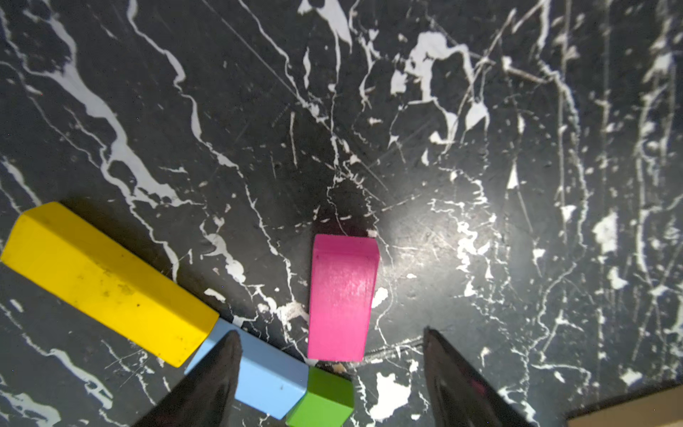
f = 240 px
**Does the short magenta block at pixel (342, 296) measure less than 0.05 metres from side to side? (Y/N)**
Y.

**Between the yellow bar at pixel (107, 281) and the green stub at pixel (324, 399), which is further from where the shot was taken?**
The green stub.

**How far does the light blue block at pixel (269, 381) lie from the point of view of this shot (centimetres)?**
12.7 centimetres.

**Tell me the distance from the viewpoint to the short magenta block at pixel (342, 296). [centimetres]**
10.3 centimetres.

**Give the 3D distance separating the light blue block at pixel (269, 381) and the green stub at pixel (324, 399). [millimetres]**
32 millimetres.

